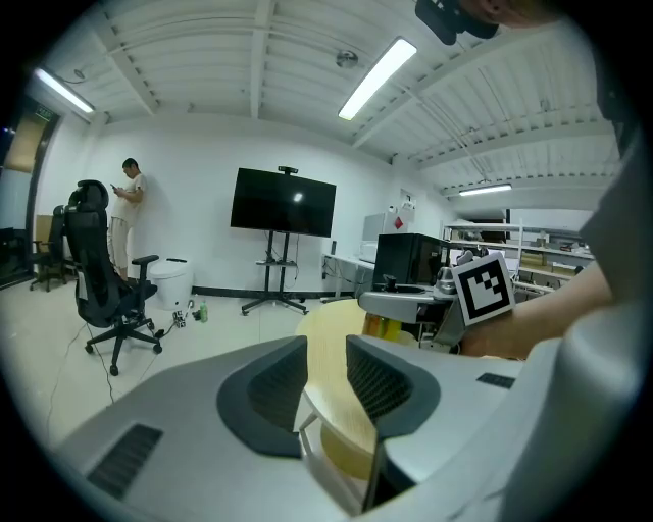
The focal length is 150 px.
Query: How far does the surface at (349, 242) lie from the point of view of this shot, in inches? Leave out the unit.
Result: 142.8
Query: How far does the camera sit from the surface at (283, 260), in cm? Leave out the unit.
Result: 259.7
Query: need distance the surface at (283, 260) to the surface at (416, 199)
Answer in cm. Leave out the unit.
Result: 423.4
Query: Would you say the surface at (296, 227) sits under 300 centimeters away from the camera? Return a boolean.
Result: True
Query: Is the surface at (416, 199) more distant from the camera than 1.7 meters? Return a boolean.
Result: True
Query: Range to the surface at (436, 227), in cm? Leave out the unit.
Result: 506.9
